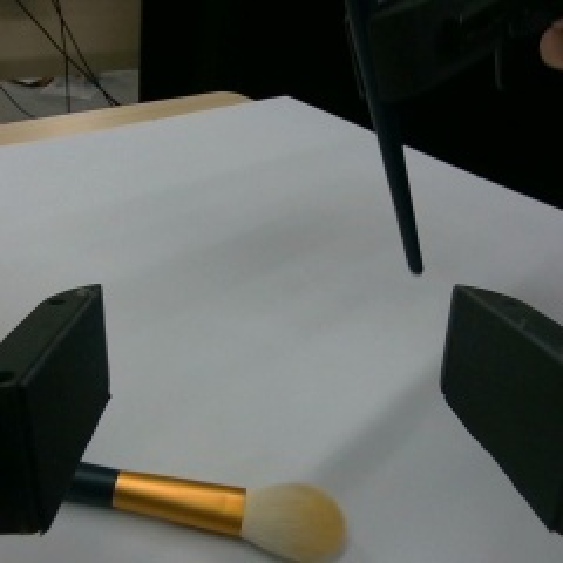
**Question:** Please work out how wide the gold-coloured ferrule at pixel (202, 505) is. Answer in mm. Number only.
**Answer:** 14

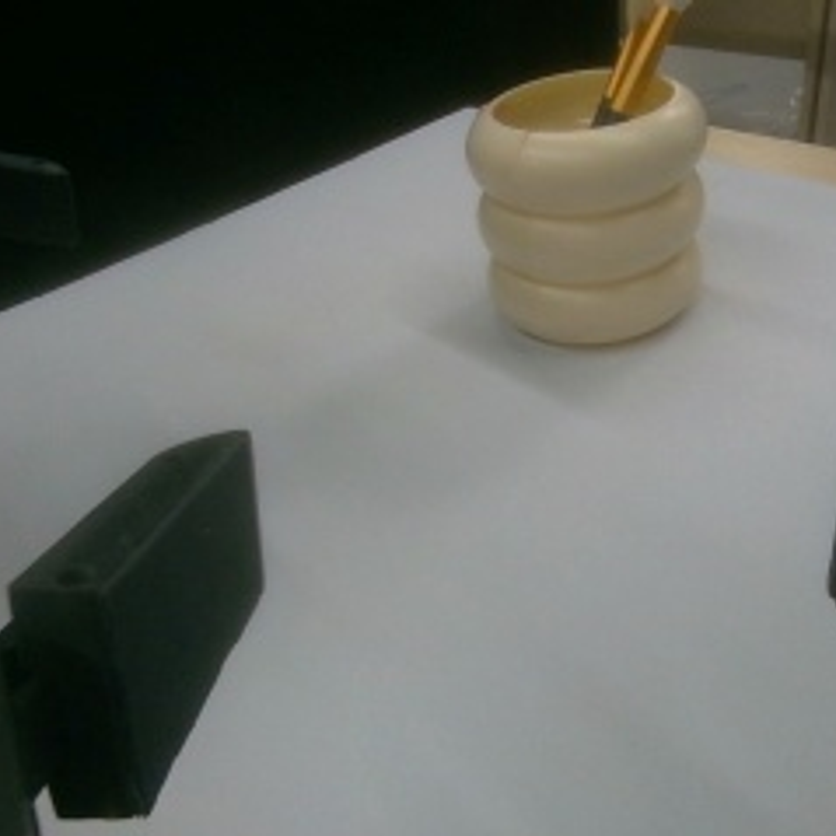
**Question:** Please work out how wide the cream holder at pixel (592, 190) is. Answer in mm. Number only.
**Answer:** 96

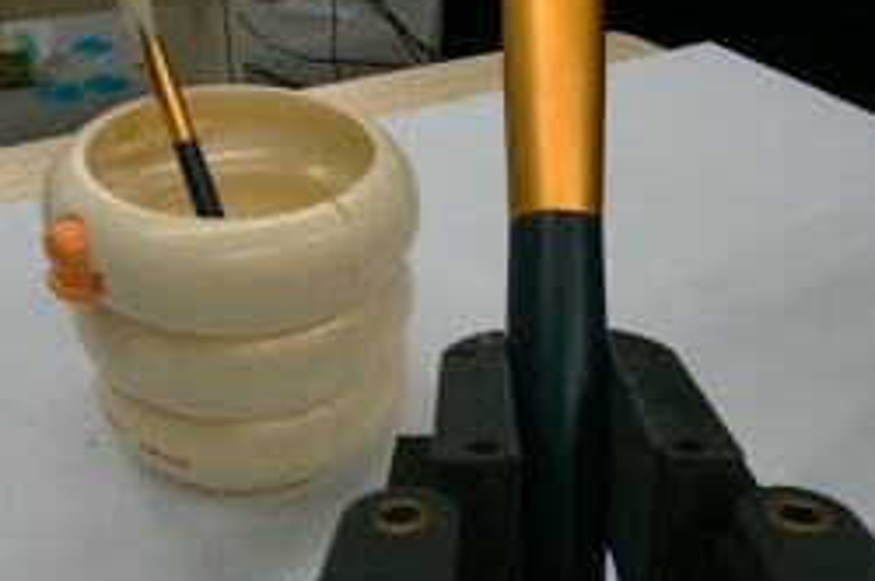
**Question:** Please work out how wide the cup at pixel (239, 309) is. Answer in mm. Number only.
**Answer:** 97

